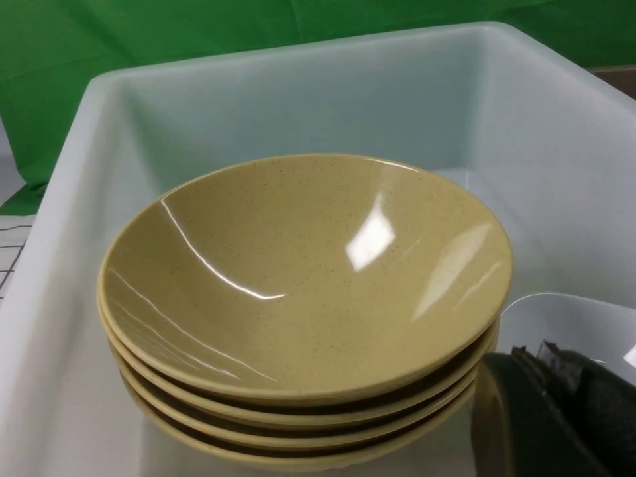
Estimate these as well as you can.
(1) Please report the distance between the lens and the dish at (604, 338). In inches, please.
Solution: 14.5 inches
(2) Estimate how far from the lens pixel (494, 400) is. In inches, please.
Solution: 4.0 inches
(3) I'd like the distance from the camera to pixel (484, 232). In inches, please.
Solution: 13.6 inches
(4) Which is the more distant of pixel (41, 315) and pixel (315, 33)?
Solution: pixel (315, 33)
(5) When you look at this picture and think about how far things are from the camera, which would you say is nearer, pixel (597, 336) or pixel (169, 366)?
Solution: pixel (169, 366)
